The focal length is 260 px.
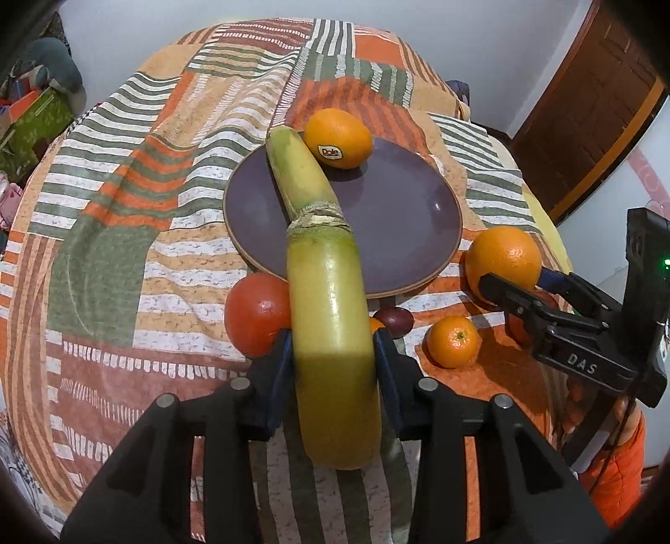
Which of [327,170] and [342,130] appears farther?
[327,170]

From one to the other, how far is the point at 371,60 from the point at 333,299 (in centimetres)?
50.2

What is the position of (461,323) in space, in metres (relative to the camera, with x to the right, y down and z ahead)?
(0.077, 0.033, 0.143)

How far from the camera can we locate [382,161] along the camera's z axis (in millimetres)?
235

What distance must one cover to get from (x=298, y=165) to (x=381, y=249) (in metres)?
0.087

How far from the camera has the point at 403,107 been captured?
1.044 ft

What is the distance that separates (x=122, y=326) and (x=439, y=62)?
1728 millimetres

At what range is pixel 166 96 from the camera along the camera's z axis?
24.3 cm

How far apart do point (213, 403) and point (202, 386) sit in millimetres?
71

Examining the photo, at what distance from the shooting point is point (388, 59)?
398mm

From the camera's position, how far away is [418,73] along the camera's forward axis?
414mm

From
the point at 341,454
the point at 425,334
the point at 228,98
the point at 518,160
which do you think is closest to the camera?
the point at 341,454

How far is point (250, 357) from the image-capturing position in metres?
0.132

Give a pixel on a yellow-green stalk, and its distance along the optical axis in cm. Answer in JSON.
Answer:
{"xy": [330, 334], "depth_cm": 9.9}

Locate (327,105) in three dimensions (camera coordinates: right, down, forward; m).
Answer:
(-0.011, -0.213, 0.284)

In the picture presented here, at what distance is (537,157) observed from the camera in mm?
1397

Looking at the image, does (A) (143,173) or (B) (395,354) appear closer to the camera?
(B) (395,354)

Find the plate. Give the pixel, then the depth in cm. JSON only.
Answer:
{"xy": [401, 218], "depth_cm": 20.6}

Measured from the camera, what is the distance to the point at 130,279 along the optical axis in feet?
0.459
